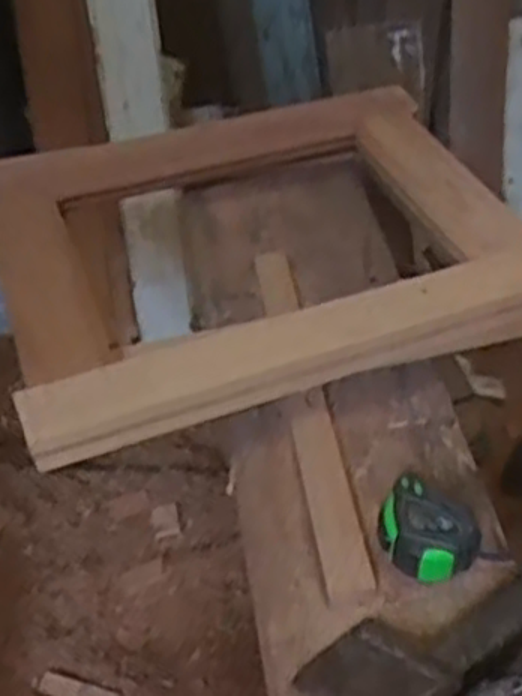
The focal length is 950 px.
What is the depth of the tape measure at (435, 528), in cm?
73.6
